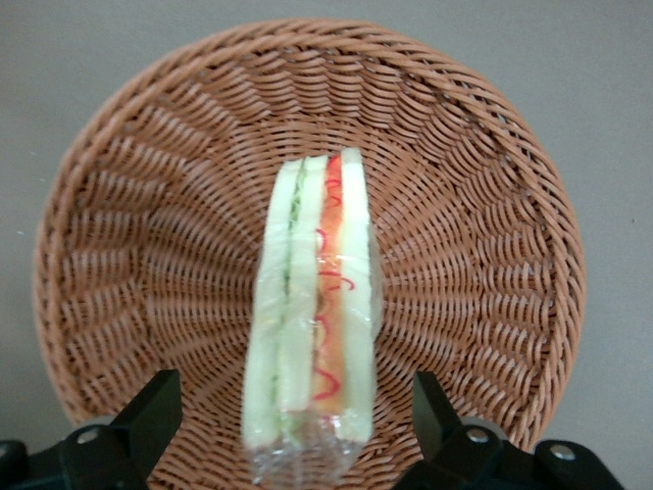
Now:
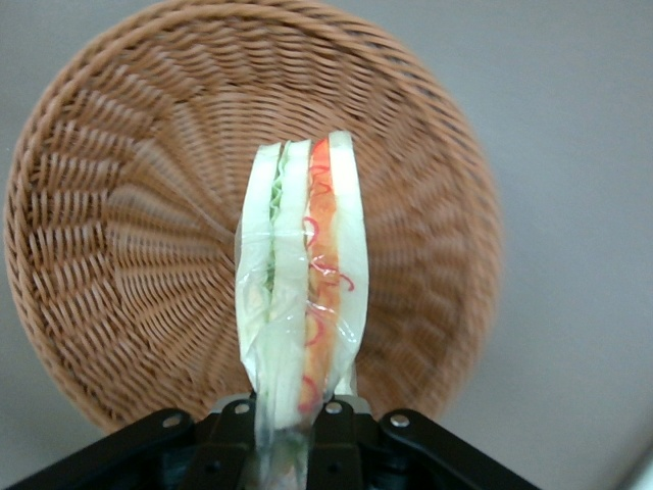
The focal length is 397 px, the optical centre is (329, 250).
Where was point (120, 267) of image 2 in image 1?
[155, 298]
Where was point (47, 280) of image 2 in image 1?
[77, 310]
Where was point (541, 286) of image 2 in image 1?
[590, 346]
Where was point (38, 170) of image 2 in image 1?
[84, 189]
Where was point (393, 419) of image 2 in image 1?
on the gripper
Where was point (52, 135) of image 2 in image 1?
[107, 151]
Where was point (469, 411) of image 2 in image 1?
hidden
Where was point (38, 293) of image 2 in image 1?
[66, 325]
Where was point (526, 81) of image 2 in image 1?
[599, 143]
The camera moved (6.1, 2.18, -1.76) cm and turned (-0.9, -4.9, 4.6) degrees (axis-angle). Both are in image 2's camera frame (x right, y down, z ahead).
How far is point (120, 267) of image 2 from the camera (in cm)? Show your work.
In image 1: (155, 298)
Lens distortion: small
Without the rotation = (155, 298) rotated by (0.9, 4.9, -4.6) degrees = (198, 302)
Parallax in x = 198 - 120 = 78 px
Pixels from centre = 198 - 329 = -131 px
Depth = (focal length * move right - pixels from centre * move ahead) / parallax = (397 * 6.1 - (-131) * (-1.76)) / 78 = (2421.7 - 230.56) / 78 = 2191.14 / 78 = 28.1 cm
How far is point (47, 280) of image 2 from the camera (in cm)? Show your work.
In image 1: (77, 310)
Lens distortion: small
Without the rotation = (77, 310) rotated by (0.9, 4.9, -4.6) degrees = (128, 319)
Parallax in x = 128 - 47 = 81 px
Pixels from centre = 128 - 329 = -201 px
Depth = (focal length * move right - pixels from centre * move ahead) / parallax = (397 * 6.1 - (-201) * (-1.76)) / 81 = (2421.7 - 353.76) / 81 = 2067.94 / 81 = 25.5 cm
